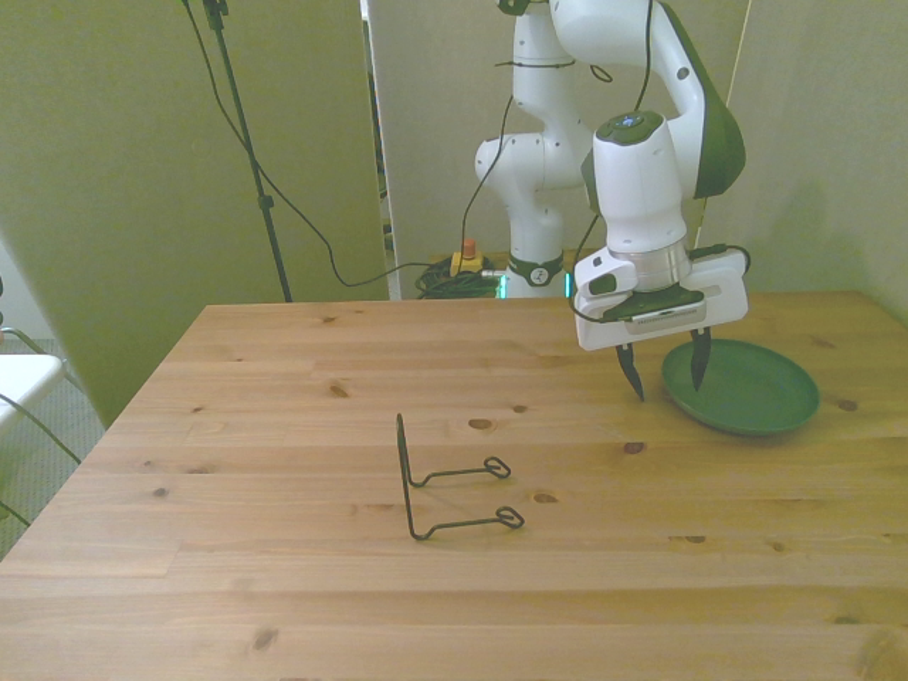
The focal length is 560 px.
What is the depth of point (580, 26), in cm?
69.4
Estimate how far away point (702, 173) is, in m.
0.625
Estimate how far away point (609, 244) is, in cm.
62.9
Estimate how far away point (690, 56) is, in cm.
65.2
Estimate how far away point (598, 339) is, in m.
0.683
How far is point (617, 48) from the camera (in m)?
0.702
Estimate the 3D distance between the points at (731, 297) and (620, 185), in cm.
19.6
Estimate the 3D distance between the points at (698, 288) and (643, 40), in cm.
31.2
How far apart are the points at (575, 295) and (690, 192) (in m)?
0.175
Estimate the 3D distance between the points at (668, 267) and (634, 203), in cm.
8.3
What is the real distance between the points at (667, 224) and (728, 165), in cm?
11.0
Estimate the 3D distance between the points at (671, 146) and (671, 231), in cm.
8.6
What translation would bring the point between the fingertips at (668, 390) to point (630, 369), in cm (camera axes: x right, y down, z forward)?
-5.8, -2.9, -2.4
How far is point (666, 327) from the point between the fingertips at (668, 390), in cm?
11.0
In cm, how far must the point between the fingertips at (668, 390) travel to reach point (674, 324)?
11.2
